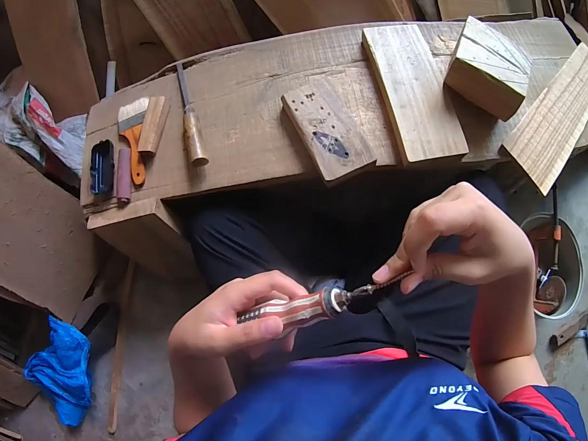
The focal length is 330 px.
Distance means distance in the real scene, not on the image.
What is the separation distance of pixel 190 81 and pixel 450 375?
2.147ft

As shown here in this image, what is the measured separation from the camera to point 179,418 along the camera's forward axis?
355mm

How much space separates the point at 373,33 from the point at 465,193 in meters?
0.47

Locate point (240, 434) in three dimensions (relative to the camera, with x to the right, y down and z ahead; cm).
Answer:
(-4.1, 17.5, 22.8)

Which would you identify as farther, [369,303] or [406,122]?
[369,303]

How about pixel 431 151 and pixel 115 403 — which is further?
pixel 115 403

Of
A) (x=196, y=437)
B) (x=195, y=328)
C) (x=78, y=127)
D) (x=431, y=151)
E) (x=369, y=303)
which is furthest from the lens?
(x=78, y=127)

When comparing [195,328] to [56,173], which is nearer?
[195,328]

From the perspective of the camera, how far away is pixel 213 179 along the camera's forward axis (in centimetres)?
56.7

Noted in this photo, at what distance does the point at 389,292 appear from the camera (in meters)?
0.55

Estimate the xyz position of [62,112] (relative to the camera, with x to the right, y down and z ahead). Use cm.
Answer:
(-63.6, -31.1, 72.1)

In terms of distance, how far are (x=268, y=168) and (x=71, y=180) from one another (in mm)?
705

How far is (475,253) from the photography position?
0.709 feet

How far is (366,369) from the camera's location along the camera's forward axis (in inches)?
11.31

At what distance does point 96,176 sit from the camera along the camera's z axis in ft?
1.91

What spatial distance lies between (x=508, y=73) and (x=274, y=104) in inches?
16.73

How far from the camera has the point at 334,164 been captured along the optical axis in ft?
1.66

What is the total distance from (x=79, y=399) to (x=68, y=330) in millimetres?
226

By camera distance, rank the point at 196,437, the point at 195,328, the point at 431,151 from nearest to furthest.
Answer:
the point at 196,437, the point at 195,328, the point at 431,151

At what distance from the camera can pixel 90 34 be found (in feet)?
2.21

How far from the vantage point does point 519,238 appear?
0.22 meters

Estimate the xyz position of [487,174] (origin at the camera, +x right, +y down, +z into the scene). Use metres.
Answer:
(0.418, -0.100, 0.621)

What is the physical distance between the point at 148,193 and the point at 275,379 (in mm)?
431
